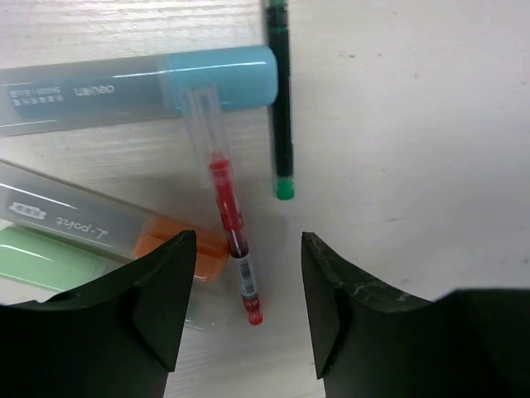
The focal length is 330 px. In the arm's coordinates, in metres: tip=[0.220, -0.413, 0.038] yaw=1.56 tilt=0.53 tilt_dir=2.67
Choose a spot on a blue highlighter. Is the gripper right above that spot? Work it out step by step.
Blue highlighter: pixel (45, 99)
Going straight down, the gripper lands at: (243, 231)
Error right in the picture ≈ -0.073 m
Error up in the picture ≈ 0.063 m
Picture right, in the arm's axes = (cos(yaw), sin(yaw)) = (cos(1.56), sin(1.56)) = (0.011, 1.000)
Picture up, in the arm's axes = (-sin(yaw), cos(yaw)) = (-1.000, 0.011)
Move = error right × picture right + error up × picture up = -0.073 × (0.011, 1.000) + 0.063 × (-1.000, 0.011) = (-0.064, -0.072) m
Goal = tip + move = (0.220, -0.413) + (-0.064, -0.072) = (0.156, -0.485) m
Distance to move = √((-0.064)² + (-0.072)²) = 0.096 m
Lined up (within 0.02 m)? 0.096 ≥ 0.02, so no
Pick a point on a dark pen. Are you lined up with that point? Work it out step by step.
Dark pen: pixel (277, 18)
Going straight down, the gripper lands at: (243, 231)
Error right in the picture ≈ 0.017 m
Error up in the picture ≈ 0.090 m
Picture right, in the arm's axes = (cos(yaw), sin(yaw)) = (cos(1.56), sin(1.56)) = (0.011, 1.000)
Picture up, in the arm's axes = (-sin(yaw), cos(yaw)) = (-1.000, 0.011)
Move = error right × picture right + error up × picture up = 0.017 × (0.011, 1.000) + 0.090 × (-1.000, 0.011) = (-0.090, 0.018) m
Goal = tip + move = (0.220, -0.413) + (-0.090, 0.018) = (0.130, -0.395) m
Distance to move = √((-0.090)² + 0.018²) = 0.092 m
Lined up (within 0.02 m)? 0.092 ≥ 0.02, so no
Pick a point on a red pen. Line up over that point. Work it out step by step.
Red pen: pixel (201, 107)
Going straight down, the gripper lands at: (243, 231)
Error right in the picture ≈ -0.016 m
Error up in the picture ≈ 0.058 m
Picture right, in the arm's axes = (cos(yaw), sin(yaw)) = (cos(1.56), sin(1.56)) = (0.011, 1.000)
Picture up, in the arm's axes = (-sin(yaw), cos(yaw)) = (-1.000, 0.011)
Move = error right × picture right + error up × picture up = -0.016 × (0.011, 1.000) + 0.058 × (-1.000, 0.011) = (-0.058, -0.015) m
Goal = tip + move = (0.220, -0.413) + (-0.058, -0.015) = (0.162, -0.428) m
Distance to move = √((-0.058)² + (-0.015)²) = 0.060 m
Lined up before moving (within 0.02 m)? 0.060 ≥ 0.02, so no
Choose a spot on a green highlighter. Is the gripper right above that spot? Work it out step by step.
Green highlighter: pixel (37, 260)
Going straight down, the gripper lands at: (243, 231)
Error right in the picture ≈ -0.093 m
Error up in the picture ≈ -0.006 m
Picture right, in the arm's axes = (cos(yaw), sin(yaw)) = (cos(1.56), sin(1.56)) = (0.011, 1.000)
Picture up, in the arm's axes = (-sin(yaw), cos(yaw)) = (-1.000, 0.011)
Move = error right × picture right + error up × picture up = -0.093 × (0.011, 1.000) + (-0.006) × (-1.000, 0.011) = (0.005, -0.093) m
Goal = tip + move = (0.220, -0.413) + (0.005, -0.093) = (0.225, -0.506) m
Distance to move = √(0.005² + (-0.093)²) = 0.093 m
Lined up (within 0.02 m)? 0.093 ≥ 0.02, so no
